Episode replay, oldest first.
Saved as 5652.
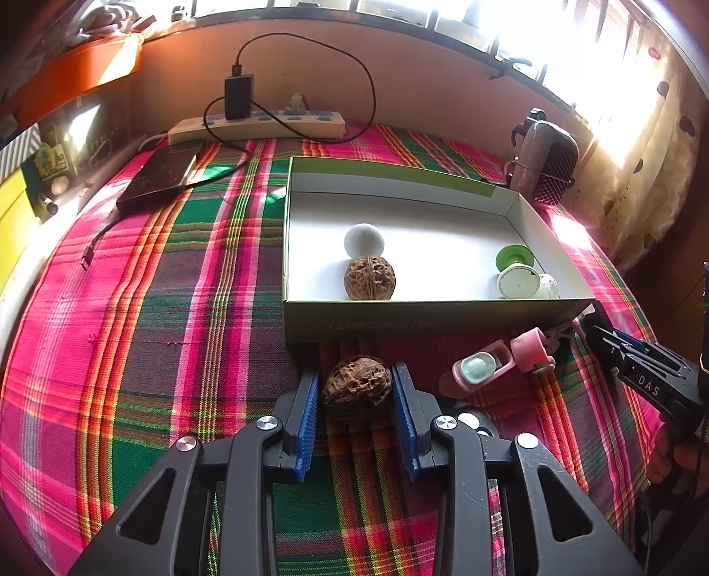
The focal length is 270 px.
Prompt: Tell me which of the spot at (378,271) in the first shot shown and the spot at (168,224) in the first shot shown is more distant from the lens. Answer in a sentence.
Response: The spot at (168,224) in the first shot shown is further.

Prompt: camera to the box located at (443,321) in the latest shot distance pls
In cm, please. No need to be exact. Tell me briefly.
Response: Approximately 14cm.

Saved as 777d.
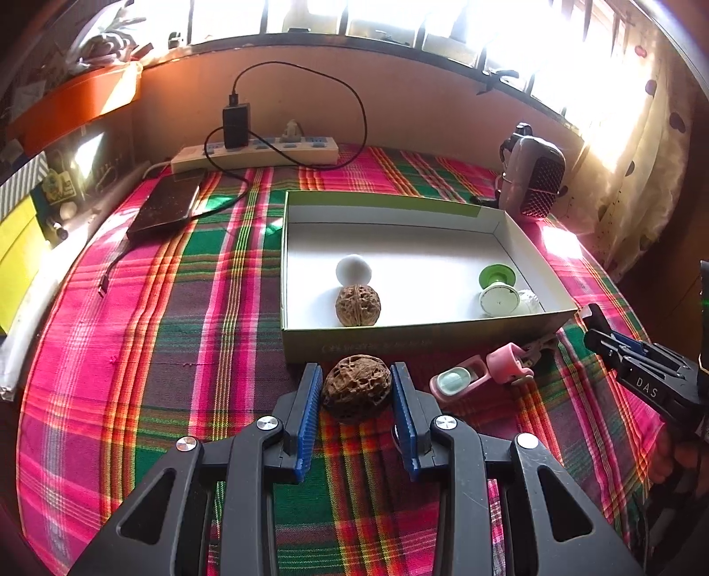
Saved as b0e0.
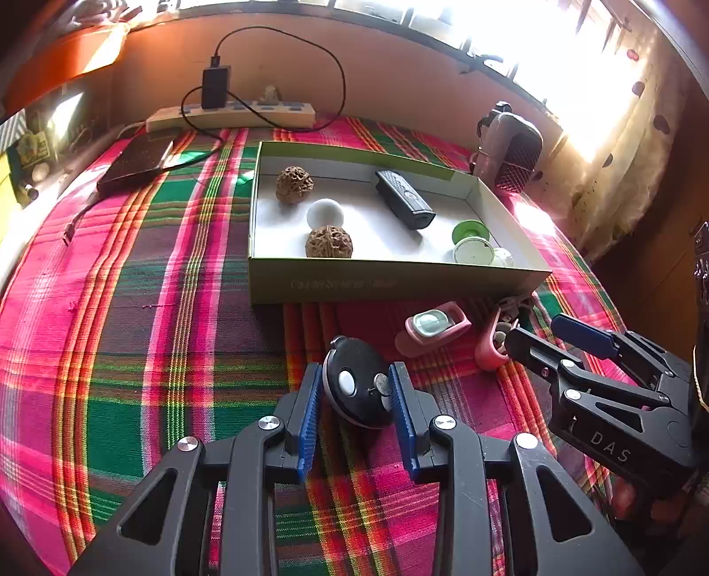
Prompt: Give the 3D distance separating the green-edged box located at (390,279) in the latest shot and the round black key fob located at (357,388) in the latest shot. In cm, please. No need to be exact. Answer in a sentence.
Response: They're about 7cm apart.

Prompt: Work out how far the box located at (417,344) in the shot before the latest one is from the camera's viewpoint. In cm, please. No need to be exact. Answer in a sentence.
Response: I'd say 16cm.

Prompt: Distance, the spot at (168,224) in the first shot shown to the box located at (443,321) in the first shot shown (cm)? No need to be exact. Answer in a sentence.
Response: It comes to 21cm.

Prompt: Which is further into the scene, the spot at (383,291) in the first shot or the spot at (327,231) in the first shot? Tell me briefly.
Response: the spot at (327,231) in the first shot

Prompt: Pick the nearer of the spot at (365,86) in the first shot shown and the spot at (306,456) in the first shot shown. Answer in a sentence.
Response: The spot at (306,456) in the first shot shown is the nearer one.

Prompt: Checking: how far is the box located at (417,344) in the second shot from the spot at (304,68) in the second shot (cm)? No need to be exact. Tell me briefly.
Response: roughly 45cm

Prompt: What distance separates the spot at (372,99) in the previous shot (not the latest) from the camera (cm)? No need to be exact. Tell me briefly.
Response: 40cm, roughly.

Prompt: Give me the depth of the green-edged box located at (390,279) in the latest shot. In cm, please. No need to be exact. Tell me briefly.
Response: Around 15cm.

